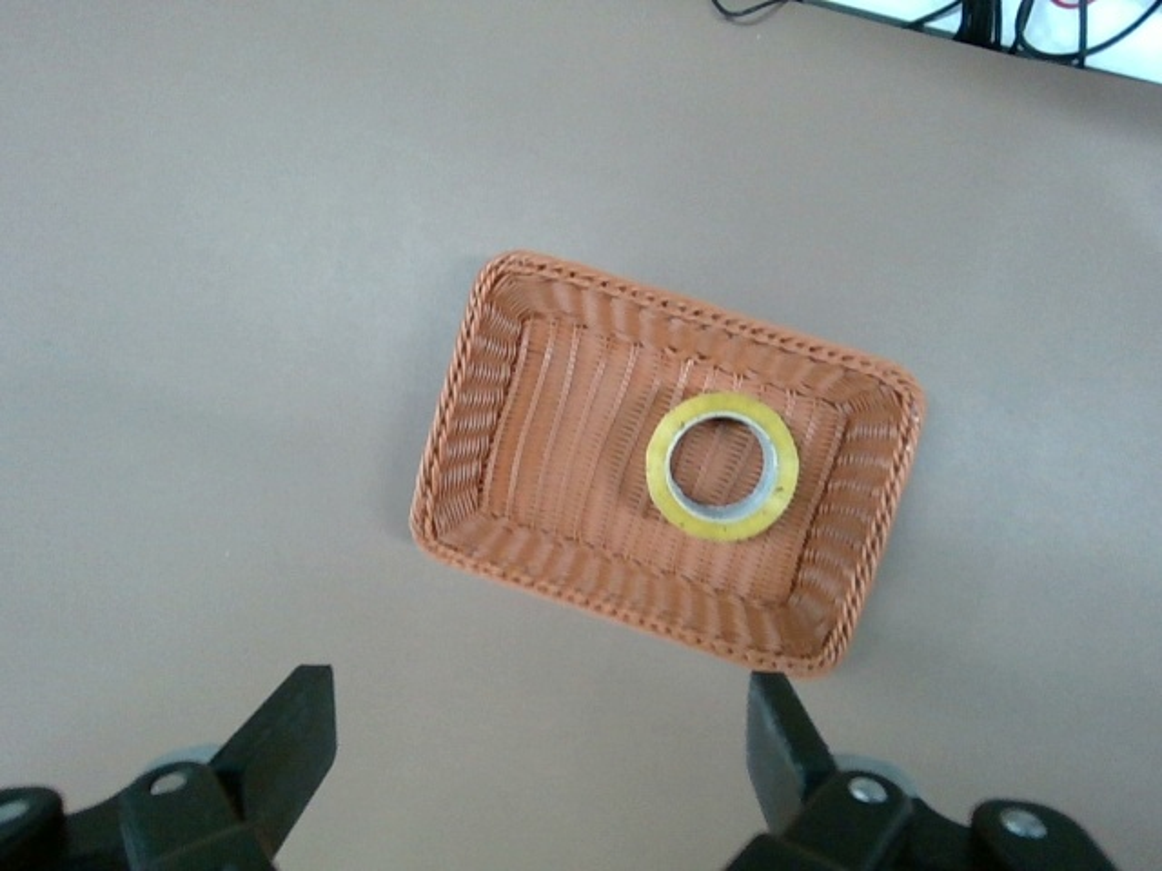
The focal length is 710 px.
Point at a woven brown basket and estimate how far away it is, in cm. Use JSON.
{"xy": [574, 358], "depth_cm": 58.2}
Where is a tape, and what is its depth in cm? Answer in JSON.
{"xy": [736, 521], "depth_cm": 53.2}
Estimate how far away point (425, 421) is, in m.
0.599
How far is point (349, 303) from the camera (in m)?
0.597
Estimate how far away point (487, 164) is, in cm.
58.2
